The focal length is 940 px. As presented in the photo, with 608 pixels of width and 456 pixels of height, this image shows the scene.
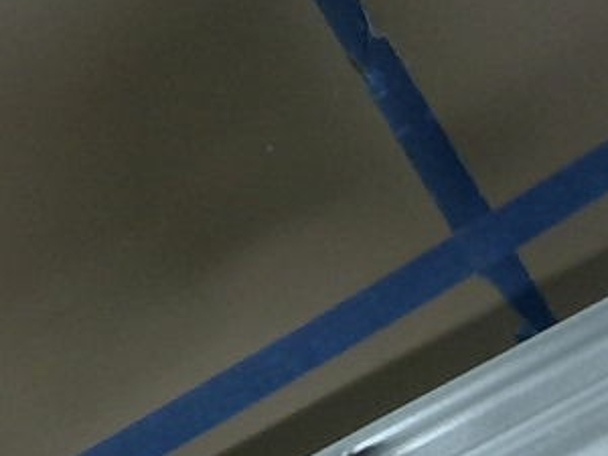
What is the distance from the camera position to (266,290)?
0.214 metres

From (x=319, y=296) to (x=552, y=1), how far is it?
0.086m

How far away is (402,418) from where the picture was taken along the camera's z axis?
19.7 cm

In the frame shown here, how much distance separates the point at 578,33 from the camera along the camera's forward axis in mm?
218

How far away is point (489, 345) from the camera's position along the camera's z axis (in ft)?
0.689

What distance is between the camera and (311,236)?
0.215 m

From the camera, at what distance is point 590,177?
0.214 m

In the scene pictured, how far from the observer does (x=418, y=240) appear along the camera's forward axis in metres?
0.214

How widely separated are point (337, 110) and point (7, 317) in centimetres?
9.0

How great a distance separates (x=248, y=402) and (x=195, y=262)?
1.34 inches

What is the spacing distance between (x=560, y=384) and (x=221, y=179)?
89mm

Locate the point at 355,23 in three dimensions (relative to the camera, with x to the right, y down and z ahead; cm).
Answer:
(1.2, -4.7, 22.1)

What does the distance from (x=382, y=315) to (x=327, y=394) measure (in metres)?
0.022

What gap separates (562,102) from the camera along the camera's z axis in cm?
21.6

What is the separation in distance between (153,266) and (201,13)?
60mm

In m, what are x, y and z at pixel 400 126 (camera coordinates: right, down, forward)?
(0.022, -0.023, 0.217)

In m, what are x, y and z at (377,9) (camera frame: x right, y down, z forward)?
(0.017, -0.050, 0.221)

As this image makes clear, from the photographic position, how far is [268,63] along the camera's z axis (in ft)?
0.725
